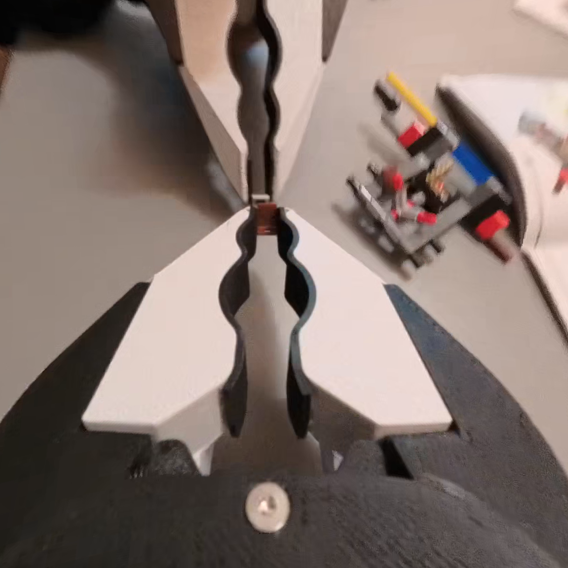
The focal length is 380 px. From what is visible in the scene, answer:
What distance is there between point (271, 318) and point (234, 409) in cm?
4.2

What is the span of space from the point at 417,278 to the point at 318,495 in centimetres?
15.3

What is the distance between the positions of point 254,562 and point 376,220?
0.16 m

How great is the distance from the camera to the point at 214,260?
0.10 metres

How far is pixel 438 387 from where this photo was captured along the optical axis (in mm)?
73

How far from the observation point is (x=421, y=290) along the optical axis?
0.19 m

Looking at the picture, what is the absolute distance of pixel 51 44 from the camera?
227mm

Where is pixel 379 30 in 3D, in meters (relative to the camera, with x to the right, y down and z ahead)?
(0.073, -0.196, 0.270)

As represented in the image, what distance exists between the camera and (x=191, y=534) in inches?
1.98

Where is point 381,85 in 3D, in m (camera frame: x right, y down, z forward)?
(0.064, -0.133, 0.238)

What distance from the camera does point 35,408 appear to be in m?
0.07

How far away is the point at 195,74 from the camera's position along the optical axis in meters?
0.15

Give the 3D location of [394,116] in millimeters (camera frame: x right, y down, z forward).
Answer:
(71, -110, 234)

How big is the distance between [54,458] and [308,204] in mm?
164

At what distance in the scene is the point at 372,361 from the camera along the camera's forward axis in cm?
7.7

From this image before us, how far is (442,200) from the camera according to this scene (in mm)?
197

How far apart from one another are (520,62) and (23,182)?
0.34 meters

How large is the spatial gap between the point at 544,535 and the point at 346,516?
27 millimetres
